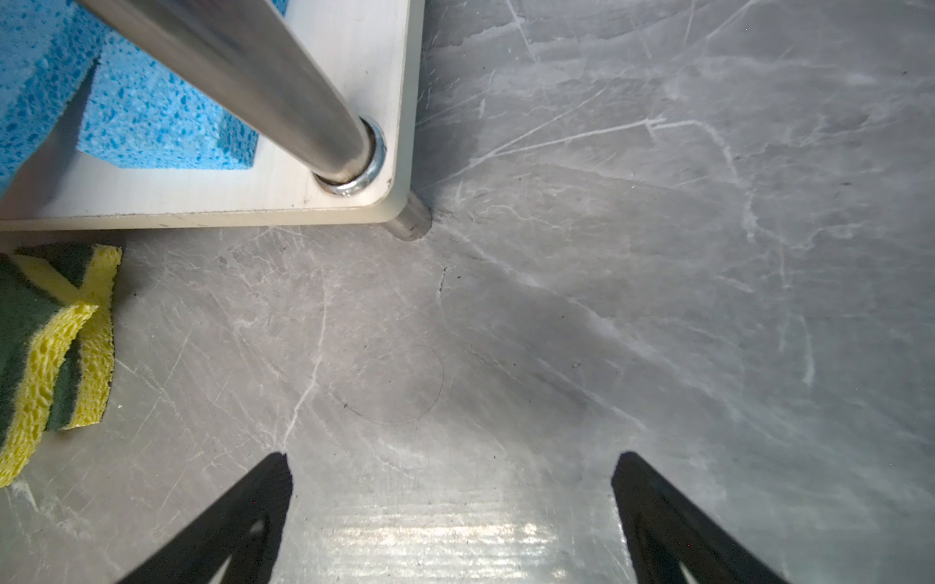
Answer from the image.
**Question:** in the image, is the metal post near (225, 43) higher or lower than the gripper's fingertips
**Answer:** In the image, the metal post near (225, 43) appears higher than the gripper's fingertips.

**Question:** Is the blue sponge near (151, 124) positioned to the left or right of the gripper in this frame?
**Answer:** left

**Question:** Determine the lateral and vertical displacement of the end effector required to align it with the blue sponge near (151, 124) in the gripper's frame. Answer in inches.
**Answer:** It's 4.7 inches left and 3.2 inches up in the gripper's frame.

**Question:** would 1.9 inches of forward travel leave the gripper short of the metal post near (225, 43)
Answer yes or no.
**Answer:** no

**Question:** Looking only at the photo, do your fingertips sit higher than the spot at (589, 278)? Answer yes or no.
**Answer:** No.

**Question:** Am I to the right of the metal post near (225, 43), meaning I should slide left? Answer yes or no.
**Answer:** yes

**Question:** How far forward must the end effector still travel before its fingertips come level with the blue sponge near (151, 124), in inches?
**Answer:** Around 3.2 inches to go.

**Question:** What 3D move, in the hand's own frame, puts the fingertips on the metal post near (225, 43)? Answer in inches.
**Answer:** The fingertips will meet the metal post near (225, 43) after a gripper-frame move of 1.9 inches left, 3.9 inches up and 0.9 inches forward.

